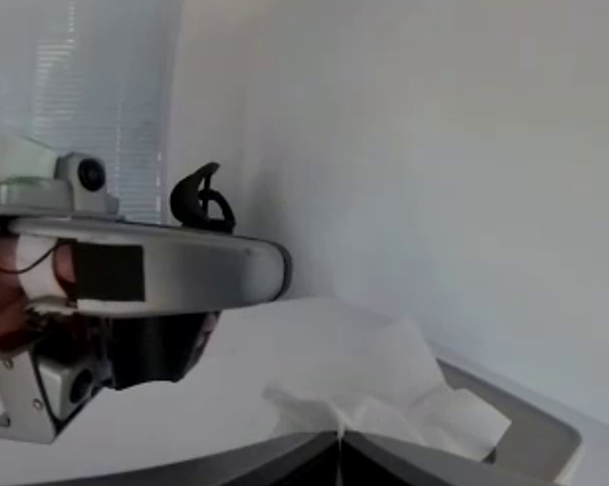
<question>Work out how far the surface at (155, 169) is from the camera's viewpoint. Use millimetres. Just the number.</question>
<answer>1130</answer>
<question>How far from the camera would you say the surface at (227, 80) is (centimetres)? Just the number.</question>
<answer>118.6</answer>
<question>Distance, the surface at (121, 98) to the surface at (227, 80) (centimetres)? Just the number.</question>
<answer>41.5</answer>
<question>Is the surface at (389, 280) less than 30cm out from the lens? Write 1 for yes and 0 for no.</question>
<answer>0</answer>
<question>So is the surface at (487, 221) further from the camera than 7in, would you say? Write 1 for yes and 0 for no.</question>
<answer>1</answer>
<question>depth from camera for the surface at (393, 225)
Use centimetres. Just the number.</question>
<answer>48.2</answer>
